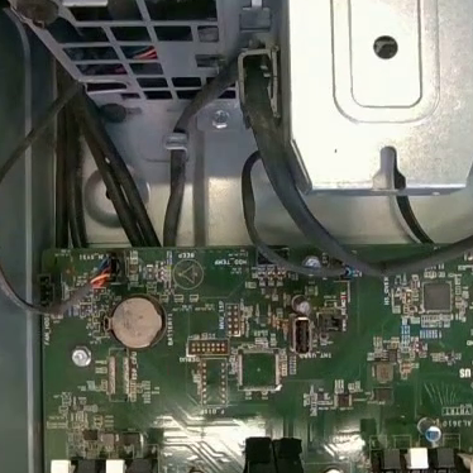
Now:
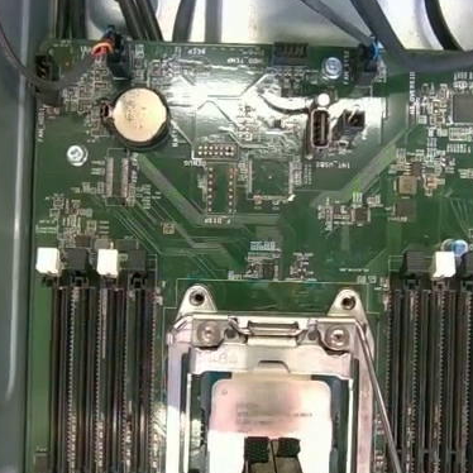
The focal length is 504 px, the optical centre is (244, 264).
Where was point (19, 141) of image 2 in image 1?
[28, 350]
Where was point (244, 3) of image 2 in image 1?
[228, 195]
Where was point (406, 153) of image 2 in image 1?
[382, 341]
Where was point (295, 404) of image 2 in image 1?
out of view
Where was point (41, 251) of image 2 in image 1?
[54, 461]
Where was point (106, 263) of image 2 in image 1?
[113, 471]
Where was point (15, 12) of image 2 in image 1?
[19, 240]
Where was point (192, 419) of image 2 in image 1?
out of view
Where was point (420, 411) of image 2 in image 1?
out of view
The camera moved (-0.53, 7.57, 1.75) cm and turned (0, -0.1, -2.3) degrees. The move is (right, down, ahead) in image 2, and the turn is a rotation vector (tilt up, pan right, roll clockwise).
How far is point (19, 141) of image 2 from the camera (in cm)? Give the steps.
In image 1: (28, 350)
Lens distortion: small
Without the rotation = (28, 350) rotated by (0, 0.1, 2.3) degrees = (26, 341)
Parallax in y = 341 - 141 = 200 px
Pixels from centre = 341 - 264 = 77 px
Depth = (focal length × move down - pixels from centre × move ahead) / parallax = (504 × 7.57 - 77 × 1.75) / 200 = (3815.28 - 134.75) / 200 = 3680.53 / 200 = 18.4 cm
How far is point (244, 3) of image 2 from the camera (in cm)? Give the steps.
In image 1: (228, 195)
Lens distortion: small
Without the rotation = (228, 195) rotated by (0, 0.1, 2.3) degrees = (232, 194)
Parallax in y = 194 - 3 = 191 px
Pixels from centre = 194 - 264 = -70 px
Depth = (focal length × move down - pixels from centre × move ahead) / parallax = (504 × 7.57 - (-70) × 1.75) / 191 = (3815.28 - (-122.5)) / 191 = 3937.78 / 191 = 20.6 cm
